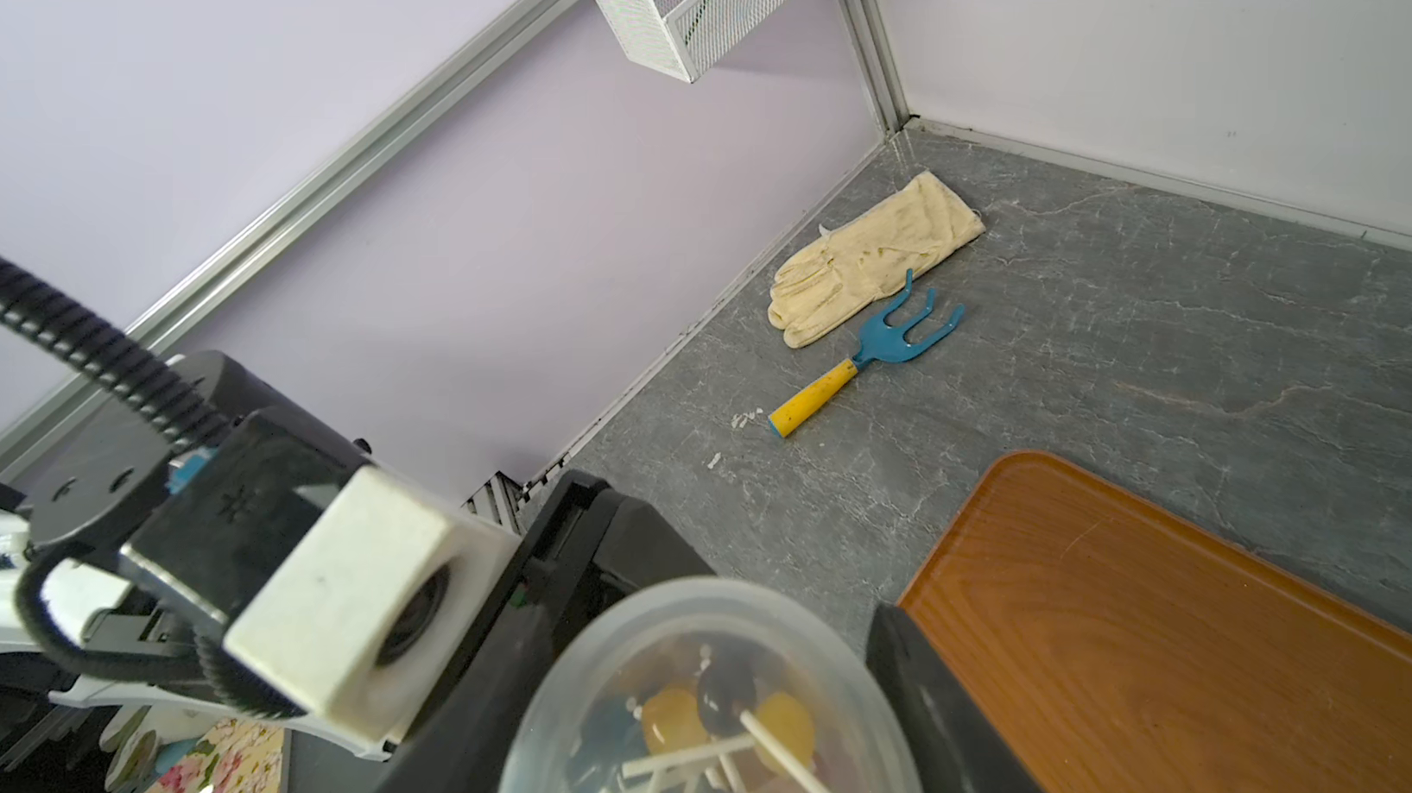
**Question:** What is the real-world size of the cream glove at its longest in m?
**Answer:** about 0.244 meters

